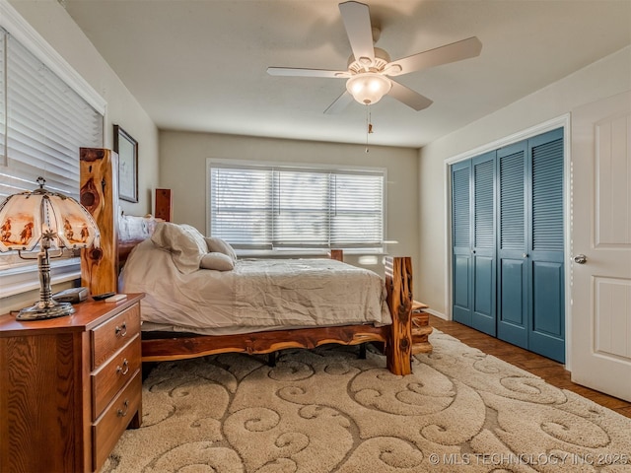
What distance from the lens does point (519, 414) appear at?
6.41ft

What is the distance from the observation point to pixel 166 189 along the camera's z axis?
3926 mm

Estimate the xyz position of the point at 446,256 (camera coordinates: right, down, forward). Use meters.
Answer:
(1.75, 0.27, 4.45)

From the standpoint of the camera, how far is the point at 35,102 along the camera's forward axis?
1.74 meters

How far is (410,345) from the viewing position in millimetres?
2516

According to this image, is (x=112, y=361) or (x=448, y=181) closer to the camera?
(x=112, y=361)

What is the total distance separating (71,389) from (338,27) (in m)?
2.33

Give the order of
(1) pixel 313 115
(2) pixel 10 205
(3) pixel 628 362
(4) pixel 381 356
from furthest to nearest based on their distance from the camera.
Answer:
(1) pixel 313 115
(4) pixel 381 356
(3) pixel 628 362
(2) pixel 10 205

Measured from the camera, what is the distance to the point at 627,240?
218 cm

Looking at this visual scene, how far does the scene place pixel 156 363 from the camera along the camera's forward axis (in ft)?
8.87

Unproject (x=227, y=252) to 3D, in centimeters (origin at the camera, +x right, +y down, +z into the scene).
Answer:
(-82, 15, 310)

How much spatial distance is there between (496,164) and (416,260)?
1.89m

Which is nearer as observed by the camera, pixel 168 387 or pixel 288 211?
pixel 168 387

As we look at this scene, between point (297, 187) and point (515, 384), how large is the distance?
3.33 meters

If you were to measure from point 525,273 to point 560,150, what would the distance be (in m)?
1.19

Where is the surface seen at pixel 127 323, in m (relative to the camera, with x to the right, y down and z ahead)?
(-0.95, 0.44, 1.68)

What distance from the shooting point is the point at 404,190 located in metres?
5.09

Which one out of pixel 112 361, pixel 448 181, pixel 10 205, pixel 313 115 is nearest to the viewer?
pixel 10 205

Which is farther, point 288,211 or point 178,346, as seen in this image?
point 288,211

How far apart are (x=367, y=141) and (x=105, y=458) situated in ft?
14.3

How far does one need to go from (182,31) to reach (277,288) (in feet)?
5.98

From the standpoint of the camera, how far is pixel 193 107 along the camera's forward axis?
3.49 m

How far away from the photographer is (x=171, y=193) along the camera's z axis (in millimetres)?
4039
